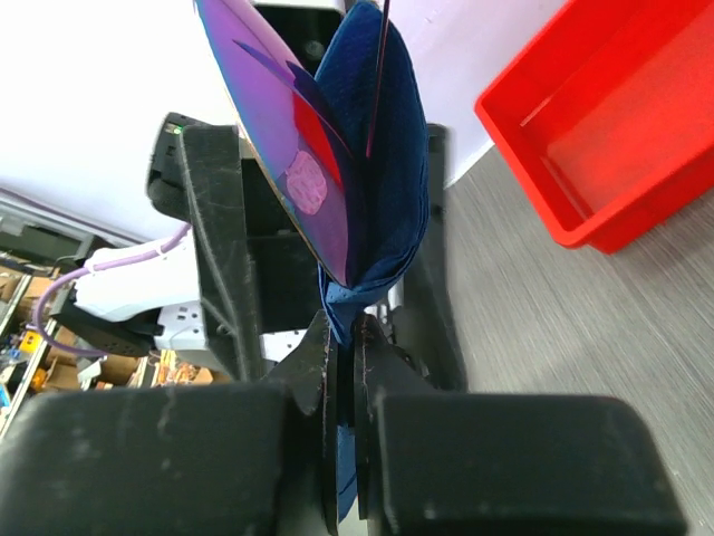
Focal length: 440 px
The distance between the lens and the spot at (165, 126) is 25.7 centimetres.
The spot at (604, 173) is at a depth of 48.4 centimetres.
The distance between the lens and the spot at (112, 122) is 61.3 centimetres.
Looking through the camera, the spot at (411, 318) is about 18.0 centimetres away.
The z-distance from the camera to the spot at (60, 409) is 3.4 centimetres.
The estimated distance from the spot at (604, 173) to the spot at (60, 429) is 55.2 centimetres.
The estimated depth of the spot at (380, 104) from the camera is 10.2 centimetres.
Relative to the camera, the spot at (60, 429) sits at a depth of 3.3 centimetres.
